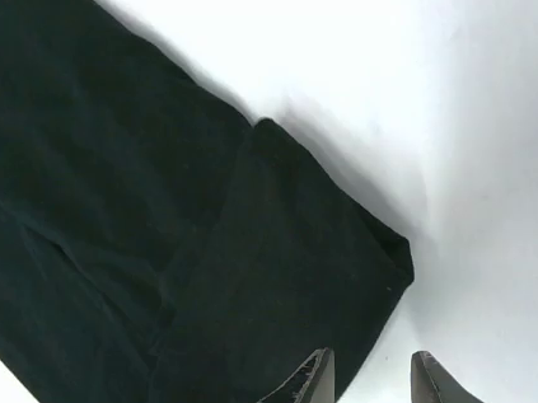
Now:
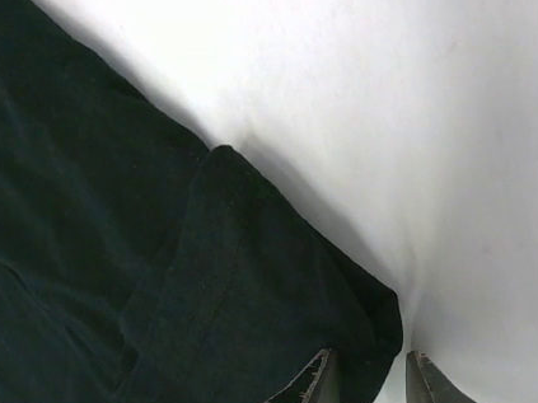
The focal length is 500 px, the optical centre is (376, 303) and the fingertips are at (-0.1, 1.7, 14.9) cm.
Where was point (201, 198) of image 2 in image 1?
[246, 164]
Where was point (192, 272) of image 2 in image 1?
[234, 229]
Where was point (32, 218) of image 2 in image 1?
[83, 190]
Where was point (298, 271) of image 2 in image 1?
[327, 221]
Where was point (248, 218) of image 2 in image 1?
[286, 178]
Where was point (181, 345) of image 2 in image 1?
[218, 297]
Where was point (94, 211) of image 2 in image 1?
[144, 179]
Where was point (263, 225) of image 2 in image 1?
[298, 184]
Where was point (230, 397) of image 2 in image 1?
[260, 343]
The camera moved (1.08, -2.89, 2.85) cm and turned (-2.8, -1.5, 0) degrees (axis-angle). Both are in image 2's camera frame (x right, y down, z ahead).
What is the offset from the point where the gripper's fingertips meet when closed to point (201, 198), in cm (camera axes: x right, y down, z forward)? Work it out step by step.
Same point in image 1: (246, 164)
Lens distortion: small
With the camera's turn undone = (246, 164) rotated by (2.8, 1.5, 0) degrees = (258, 138)
Shift in y = 138 - 198 = -60 px
Pixels from centre = 138 - 303 = -165 px
Depth = (focal length * move down - pixels from centre * move ahead) / shift = (500 * (-2.89) - (-165) * 2.85) / (-60) = (-1445 - (-470.25)) / (-60) = -974.75 / (-60) = 16.2 cm
Right of the camera = (x - centre x) * depth / focal length = (201 - 376) * 16.2 / 500 = -5.7 cm
Down from the camera = (y - centre y) * depth / focal length = (198 - 303) * 16.2 / 500 = -3.4 cm
From the fingertips = (right, down, depth) - fingertips = (-5.7, -3.4, 16.2) - (-0.1, 1.7, 14.9) = (-5.6, -5.1, 1.3) cm
Between the fingers? no
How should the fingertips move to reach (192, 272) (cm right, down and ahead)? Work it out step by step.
Same point in image 1: (234, 229)
Lens distortion: small
With the camera's turn undone = (234, 229) rotated by (2.8, 1.5, 0) degrees = (247, 204)
Shift in y = 204 - 272 = -68 px
Pixels from centre = 204 - 303 = -99 px
Depth = (focal length * move down - pixels from centre * move ahead) / shift = (500 * (-2.89) - (-99) * 2.85) / (-68) = (-1445 - (-282.15)) / (-68) = -1162.85 / (-68) = 17.1 cm
Right of the camera = (x - centre x) * depth / focal length = (192 - 376) * 17.1 / 500 = -6.3 cm
Down from the camera = (y - centre y) * depth / focal length = (272 - 303) * 17.1 / 500 = -1.1 cm
From the fingertips = (right, down, depth) - fingertips = (-6.3, -1.1, 17.1) - (-0.1, 1.7, 14.9) = (-6.2, -2.8, 2.2) cm
Between the fingers? no
